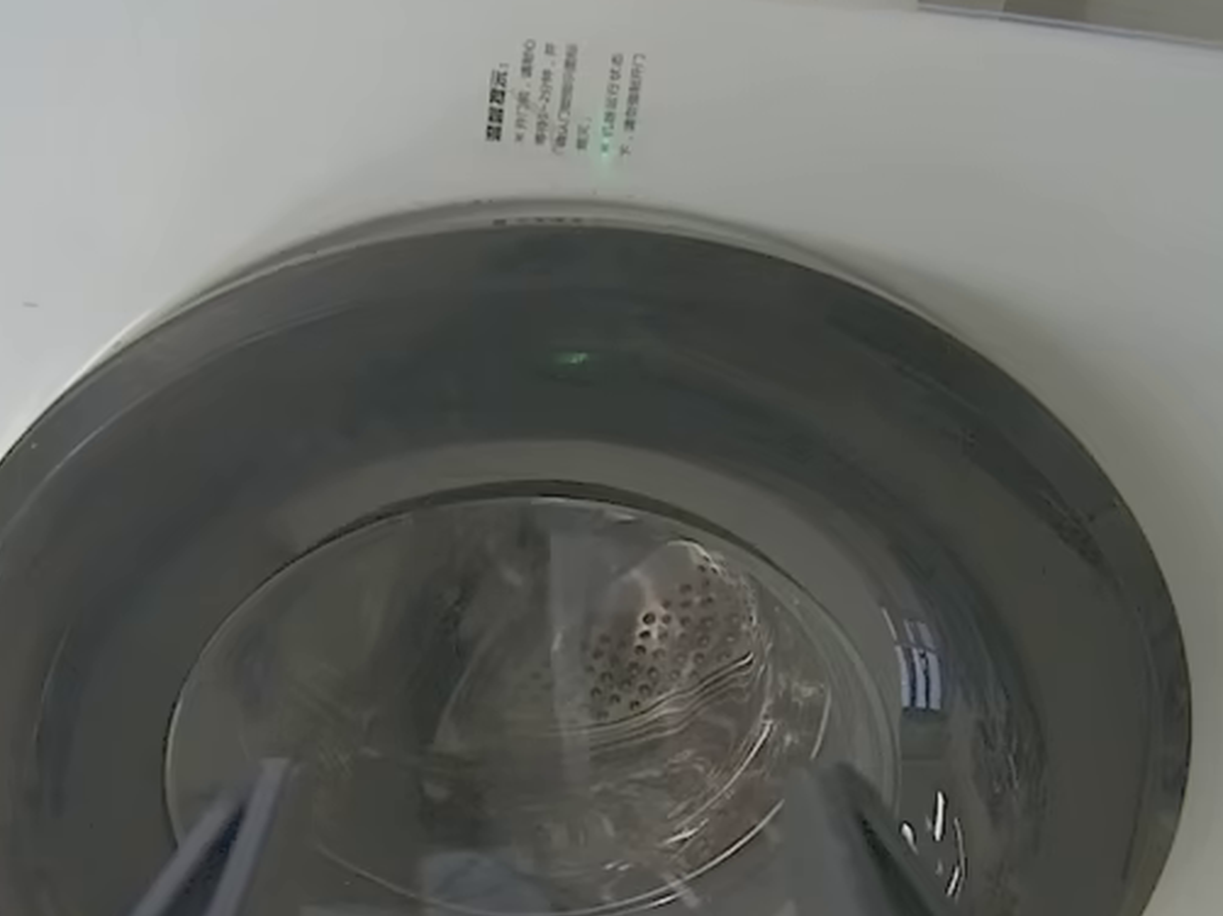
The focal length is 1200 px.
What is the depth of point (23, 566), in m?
0.36
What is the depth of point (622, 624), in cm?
43.9
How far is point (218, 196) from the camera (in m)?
0.35
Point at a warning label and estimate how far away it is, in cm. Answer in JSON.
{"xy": [561, 108], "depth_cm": 33.6}
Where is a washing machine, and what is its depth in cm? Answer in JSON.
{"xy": [549, 393], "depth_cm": 32.8}
